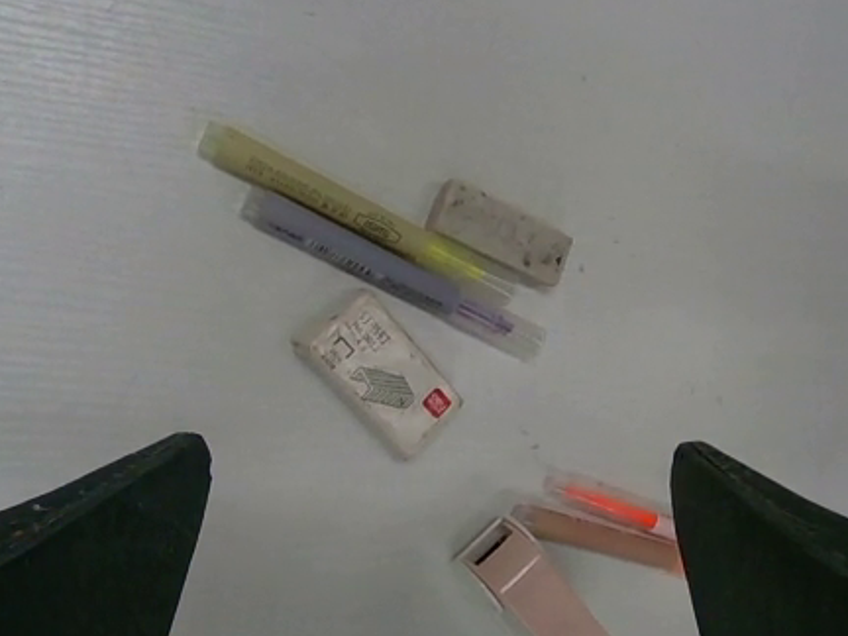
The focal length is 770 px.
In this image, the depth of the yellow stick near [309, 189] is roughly 250mm.
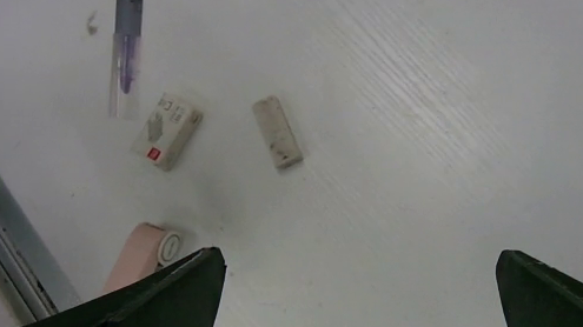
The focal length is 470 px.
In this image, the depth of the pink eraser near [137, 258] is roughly 321mm.
